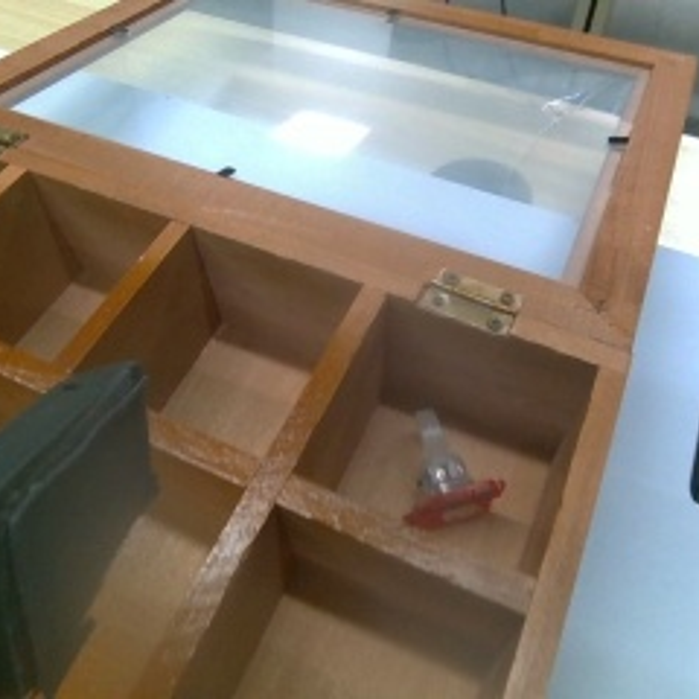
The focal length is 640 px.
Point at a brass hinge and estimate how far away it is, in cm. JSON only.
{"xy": [464, 298], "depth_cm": 17.0}
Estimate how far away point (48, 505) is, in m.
0.067
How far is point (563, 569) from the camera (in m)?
0.127
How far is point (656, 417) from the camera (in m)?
0.202
